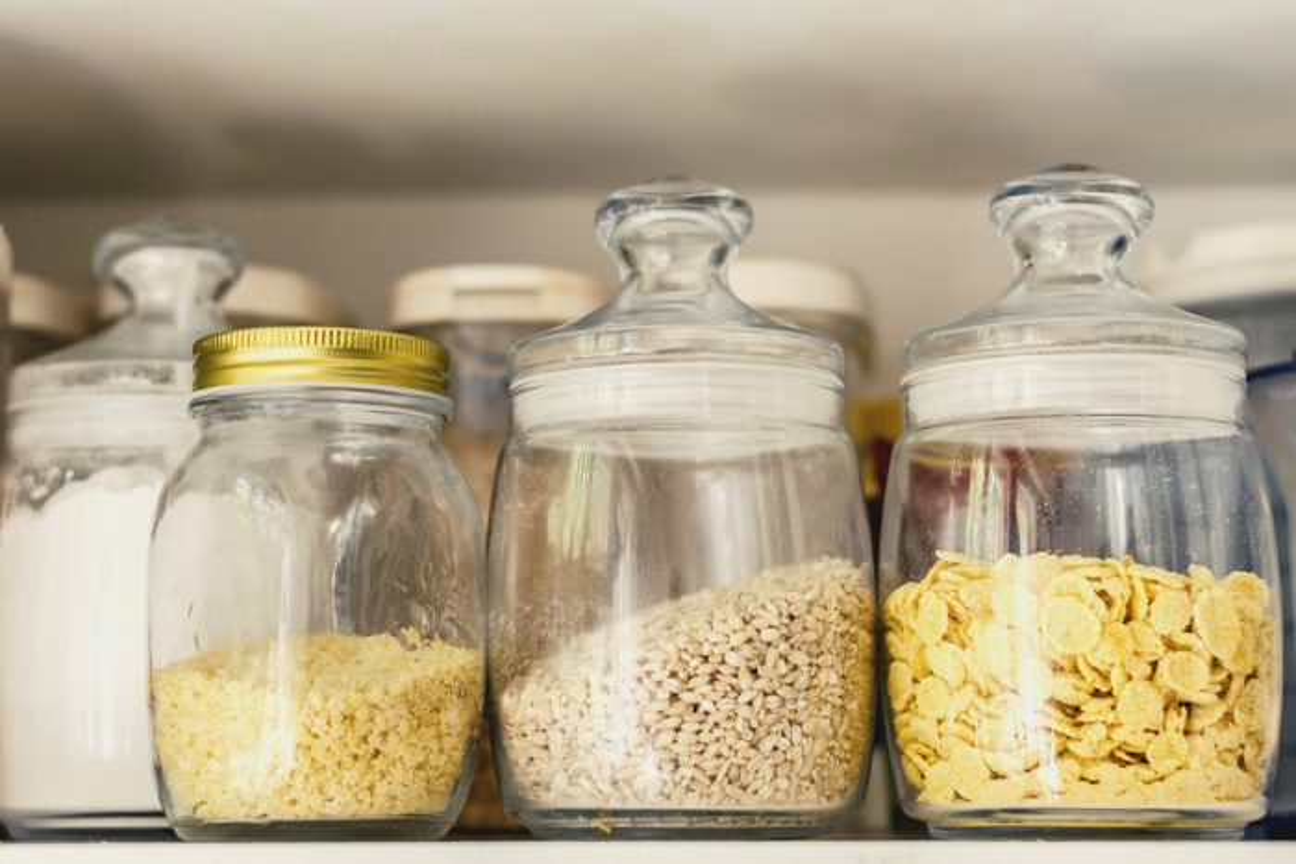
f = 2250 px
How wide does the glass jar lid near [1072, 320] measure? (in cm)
Approx. 10.4cm
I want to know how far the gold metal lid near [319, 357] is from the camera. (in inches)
Approx. 27.7in
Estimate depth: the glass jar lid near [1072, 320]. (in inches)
Approx. 27.5in
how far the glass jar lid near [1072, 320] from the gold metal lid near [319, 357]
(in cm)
Approx. 23.5cm
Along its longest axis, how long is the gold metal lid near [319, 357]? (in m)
Approx. 0.080m
